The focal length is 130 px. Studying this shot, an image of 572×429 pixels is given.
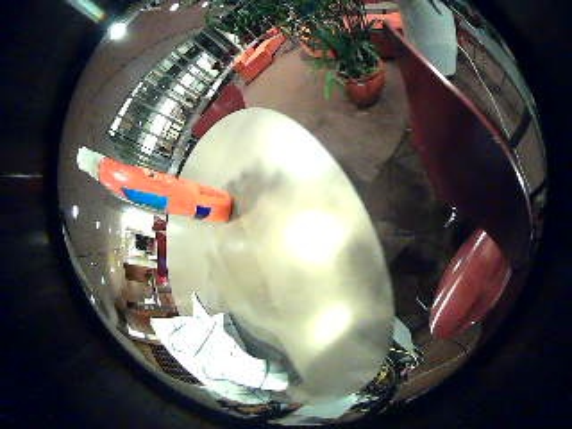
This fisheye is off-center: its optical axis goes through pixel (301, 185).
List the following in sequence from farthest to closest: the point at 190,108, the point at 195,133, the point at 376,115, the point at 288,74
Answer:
the point at 190,108, the point at 288,74, the point at 376,115, the point at 195,133

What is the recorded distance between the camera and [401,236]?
2.012 feet

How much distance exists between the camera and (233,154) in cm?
25.4

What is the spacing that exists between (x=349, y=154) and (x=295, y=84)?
1.44 m

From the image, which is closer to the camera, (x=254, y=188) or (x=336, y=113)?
(x=254, y=188)

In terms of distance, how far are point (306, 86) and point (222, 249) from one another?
188.0 centimetres

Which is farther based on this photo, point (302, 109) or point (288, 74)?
point (288, 74)

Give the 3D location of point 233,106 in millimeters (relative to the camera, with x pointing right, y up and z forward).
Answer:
(-374, 384, 632)

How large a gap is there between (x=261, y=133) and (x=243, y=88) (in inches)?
151.86

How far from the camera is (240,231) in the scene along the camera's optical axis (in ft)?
0.57

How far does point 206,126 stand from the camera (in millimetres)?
694

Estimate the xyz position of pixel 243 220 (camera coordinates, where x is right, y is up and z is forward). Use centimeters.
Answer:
(-8.3, -6.2, 17.7)

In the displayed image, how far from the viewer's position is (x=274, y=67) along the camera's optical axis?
8.256 feet

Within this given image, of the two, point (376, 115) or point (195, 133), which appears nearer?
point (195, 133)

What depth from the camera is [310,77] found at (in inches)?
62.60

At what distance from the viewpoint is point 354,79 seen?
0.74 m

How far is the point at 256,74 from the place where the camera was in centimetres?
273.0

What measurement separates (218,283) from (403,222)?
0.86m

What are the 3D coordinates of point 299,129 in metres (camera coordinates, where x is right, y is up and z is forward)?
(-0.004, 0.064, 0.176)

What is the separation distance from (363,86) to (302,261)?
3.477ft

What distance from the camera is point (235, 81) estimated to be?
3.30 metres

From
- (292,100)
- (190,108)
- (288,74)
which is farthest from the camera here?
(190,108)

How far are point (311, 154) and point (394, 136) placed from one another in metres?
0.95
